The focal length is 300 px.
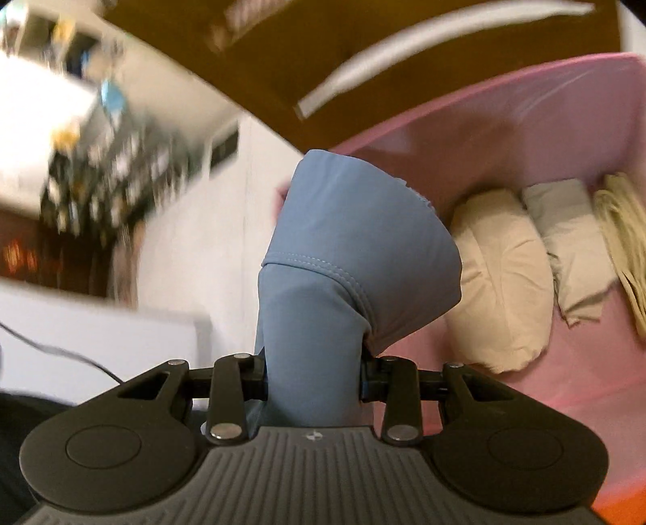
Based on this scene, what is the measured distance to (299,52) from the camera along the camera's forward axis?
18.3cm

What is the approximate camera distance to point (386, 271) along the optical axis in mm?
98

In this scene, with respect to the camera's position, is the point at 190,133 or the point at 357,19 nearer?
the point at 357,19

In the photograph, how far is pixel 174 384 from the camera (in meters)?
0.071

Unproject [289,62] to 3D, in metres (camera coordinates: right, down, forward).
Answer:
(-0.022, -0.161, 0.189)

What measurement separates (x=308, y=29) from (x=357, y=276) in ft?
0.639

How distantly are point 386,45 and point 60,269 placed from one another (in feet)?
10.057

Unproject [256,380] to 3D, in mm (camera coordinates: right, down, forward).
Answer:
(-19, 33, 85)

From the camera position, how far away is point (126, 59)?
3.383 ft

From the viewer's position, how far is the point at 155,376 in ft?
0.244

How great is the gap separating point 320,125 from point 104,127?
2044mm

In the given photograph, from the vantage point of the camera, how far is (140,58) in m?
1.049

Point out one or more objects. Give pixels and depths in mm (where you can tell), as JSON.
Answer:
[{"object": "folded garment", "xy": [347, 259], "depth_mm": 95}, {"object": "pink fabric bin", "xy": [505, 133]}]

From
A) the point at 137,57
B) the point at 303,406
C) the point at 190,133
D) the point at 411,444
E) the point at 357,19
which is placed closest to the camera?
the point at 411,444

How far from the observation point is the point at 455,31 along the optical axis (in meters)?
0.158

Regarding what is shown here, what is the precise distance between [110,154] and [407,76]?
2.281 metres

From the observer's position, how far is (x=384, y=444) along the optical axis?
5.2cm

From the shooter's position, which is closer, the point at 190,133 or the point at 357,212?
the point at 357,212
